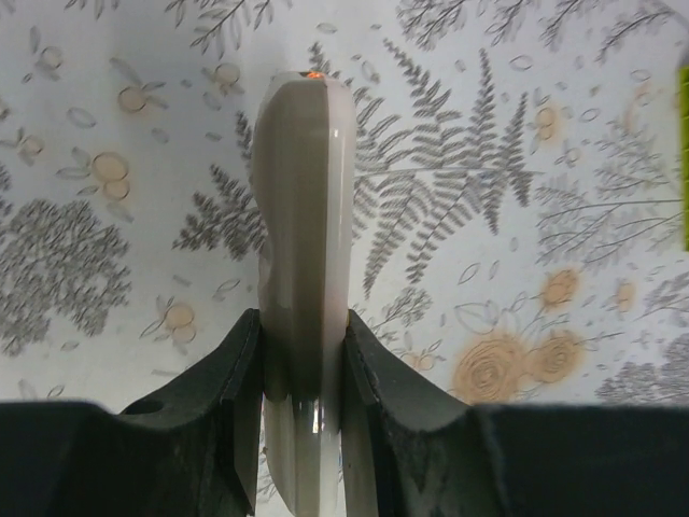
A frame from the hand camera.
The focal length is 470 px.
the spot at pixel (240, 114) depth:
16.6 centimeters.
the spot at pixel (295, 97) depth value:
9.4 centimeters.
camera-nearest of the spot at pixel (196, 327) and the spot at pixel (532, 198):
The spot at pixel (196, 327).
nearer to lens (the spot at pixel (106, 25) / the spot at pixel (214, 282)):
The spot at pixel (106, 25).
est. distance the spot at pixel (214, 282) to the spot at pixel (240, 114):
6.3 centimeters.
the spot at pixel (196, 327) → the spot at pixel (325, 305) length:
9.0 centimeters.
dist the spot at pixel (106, 25) to the spot at pixel (532, 198):
18.6 centimeters.
